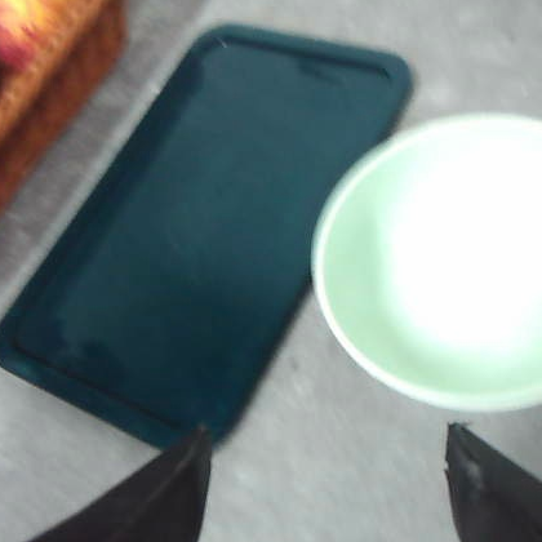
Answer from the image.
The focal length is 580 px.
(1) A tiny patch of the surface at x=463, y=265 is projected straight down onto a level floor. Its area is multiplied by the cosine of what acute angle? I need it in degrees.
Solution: 1°
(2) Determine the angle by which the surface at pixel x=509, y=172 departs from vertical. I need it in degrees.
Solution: 23°
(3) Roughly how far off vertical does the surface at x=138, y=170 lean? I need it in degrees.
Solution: 90°
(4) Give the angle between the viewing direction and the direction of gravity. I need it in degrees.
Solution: 32°
